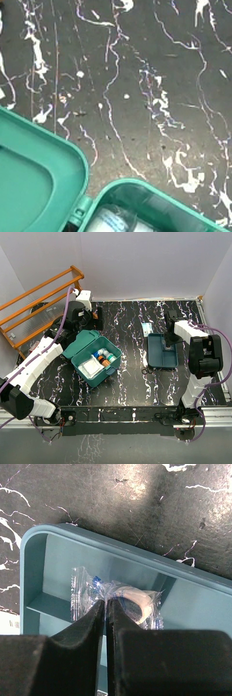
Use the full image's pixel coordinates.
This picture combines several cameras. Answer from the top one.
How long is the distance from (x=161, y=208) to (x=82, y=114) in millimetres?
143

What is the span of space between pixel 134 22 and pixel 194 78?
0.082m

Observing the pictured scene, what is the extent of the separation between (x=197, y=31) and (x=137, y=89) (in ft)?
0.297

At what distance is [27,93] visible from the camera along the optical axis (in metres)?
0.425

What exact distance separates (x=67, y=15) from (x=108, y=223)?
0.206m

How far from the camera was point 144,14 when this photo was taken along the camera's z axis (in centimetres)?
46.0

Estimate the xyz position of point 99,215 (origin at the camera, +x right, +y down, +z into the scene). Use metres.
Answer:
(-0.014, 0.082, 0.375)

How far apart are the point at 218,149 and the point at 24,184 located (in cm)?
20.0

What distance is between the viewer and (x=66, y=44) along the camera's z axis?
44.2 centimetres

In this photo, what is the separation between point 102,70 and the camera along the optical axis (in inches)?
17.30

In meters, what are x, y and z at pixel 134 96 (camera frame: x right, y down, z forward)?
(0.018, -0.018, 0.437)

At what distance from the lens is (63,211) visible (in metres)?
0.300

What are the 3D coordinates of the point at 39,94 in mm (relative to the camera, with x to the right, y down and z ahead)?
(-71, -20, 426)

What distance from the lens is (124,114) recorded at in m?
0.431

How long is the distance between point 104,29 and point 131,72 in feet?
0.167

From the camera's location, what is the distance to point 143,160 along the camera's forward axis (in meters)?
0.422

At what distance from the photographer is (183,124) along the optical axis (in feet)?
1.430

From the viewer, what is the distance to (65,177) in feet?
1.016
